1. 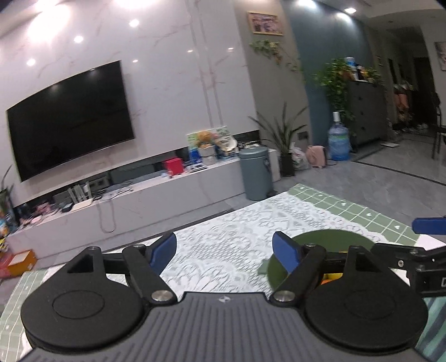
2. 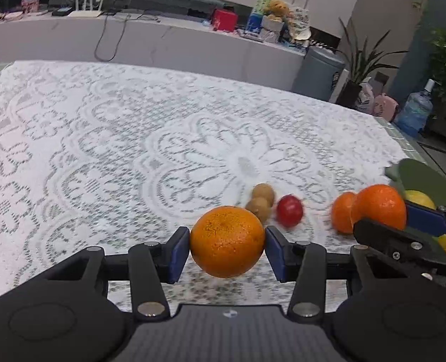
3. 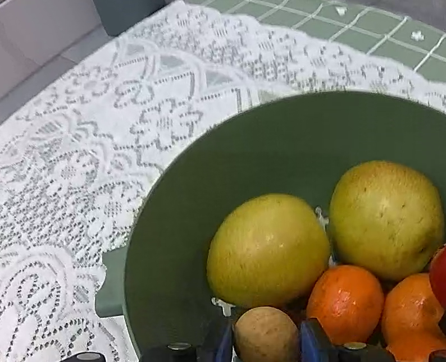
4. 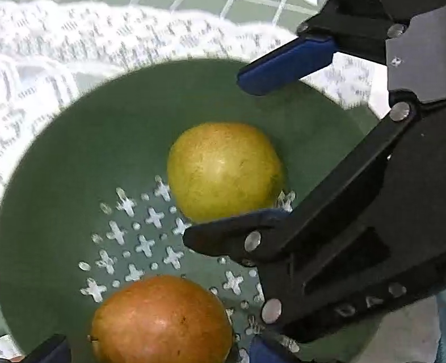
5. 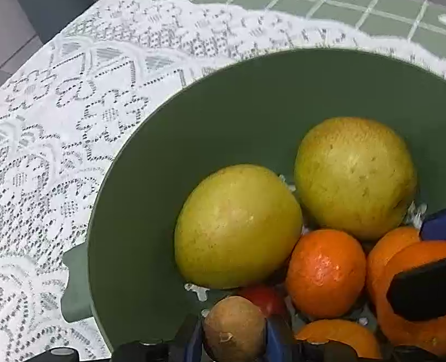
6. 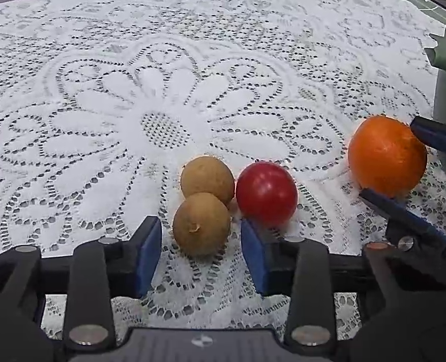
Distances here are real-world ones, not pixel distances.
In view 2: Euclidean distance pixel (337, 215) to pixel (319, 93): 1.4 metres
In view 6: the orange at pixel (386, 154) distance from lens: 0.2 metres
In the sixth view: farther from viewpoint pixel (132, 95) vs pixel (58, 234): pixel (132, 95)
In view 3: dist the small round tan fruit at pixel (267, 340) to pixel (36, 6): 1.5 metres
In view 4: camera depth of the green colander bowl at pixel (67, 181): 0.2 metres
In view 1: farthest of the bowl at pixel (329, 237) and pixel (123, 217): pixel (123, 217)
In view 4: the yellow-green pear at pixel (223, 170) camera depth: 0.2 metres
